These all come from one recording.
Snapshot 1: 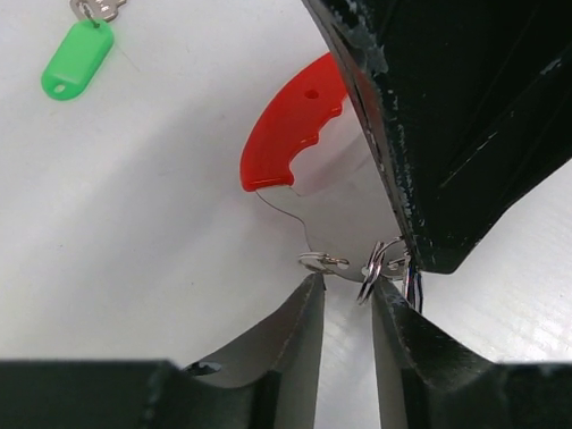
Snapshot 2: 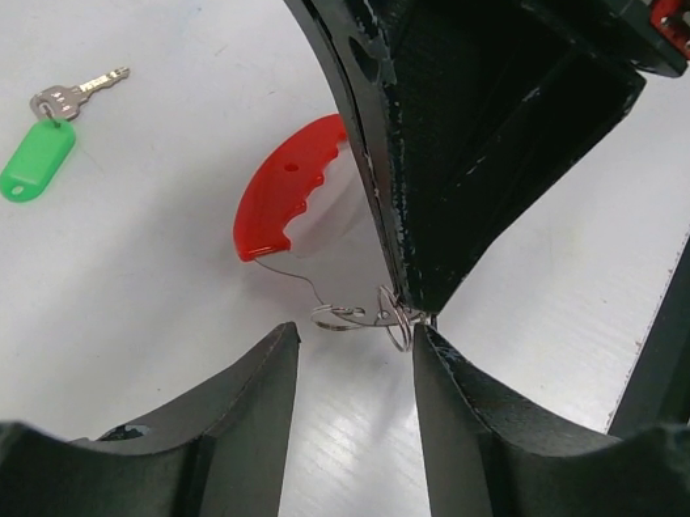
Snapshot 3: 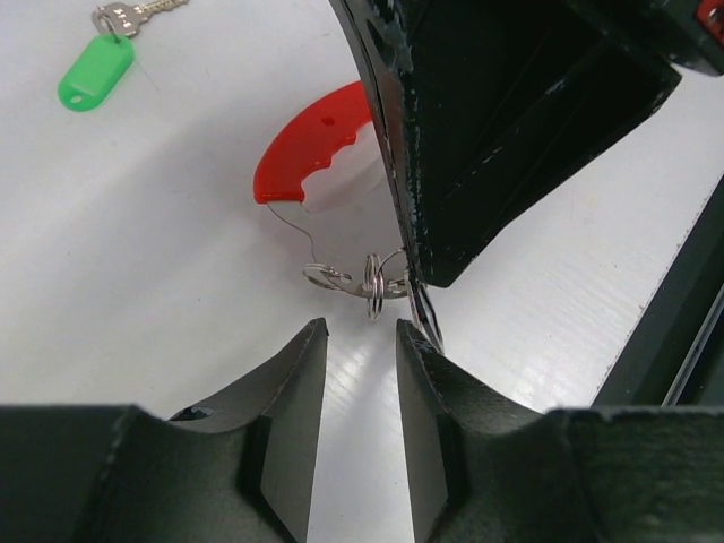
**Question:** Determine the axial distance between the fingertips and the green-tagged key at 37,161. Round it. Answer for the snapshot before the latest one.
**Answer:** Around 12 cm to go.

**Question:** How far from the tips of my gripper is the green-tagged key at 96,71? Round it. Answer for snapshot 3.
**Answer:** 20 cm in a straight line.

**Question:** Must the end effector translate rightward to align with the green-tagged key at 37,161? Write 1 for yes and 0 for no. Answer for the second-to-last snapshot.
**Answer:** 0

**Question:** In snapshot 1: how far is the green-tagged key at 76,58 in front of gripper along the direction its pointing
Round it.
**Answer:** 13 cm from the fingertips.

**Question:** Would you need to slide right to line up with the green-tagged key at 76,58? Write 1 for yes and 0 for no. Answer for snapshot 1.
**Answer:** 0

